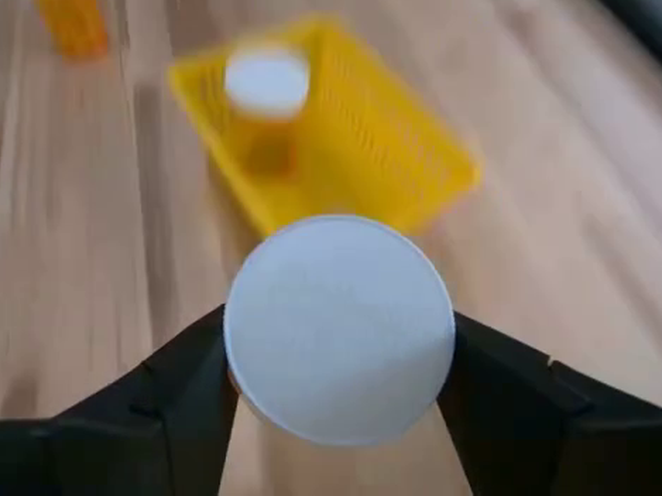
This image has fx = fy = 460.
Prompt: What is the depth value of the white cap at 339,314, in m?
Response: 0.084 meters.

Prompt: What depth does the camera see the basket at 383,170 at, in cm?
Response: 28.9 centimeters.

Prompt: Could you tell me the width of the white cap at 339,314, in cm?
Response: 4.3 centimeters.

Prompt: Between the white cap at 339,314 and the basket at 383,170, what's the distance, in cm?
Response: 21.8 centimeters.

